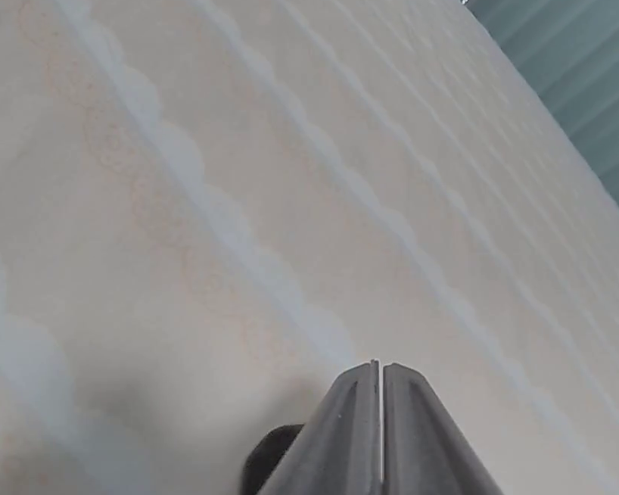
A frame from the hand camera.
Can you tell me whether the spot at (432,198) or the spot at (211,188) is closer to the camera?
spot at (211,188)

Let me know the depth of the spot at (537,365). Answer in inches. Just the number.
9.1

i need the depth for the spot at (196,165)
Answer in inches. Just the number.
5.8

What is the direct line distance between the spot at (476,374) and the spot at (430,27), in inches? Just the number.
18.2

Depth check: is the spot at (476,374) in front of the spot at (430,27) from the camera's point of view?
yes

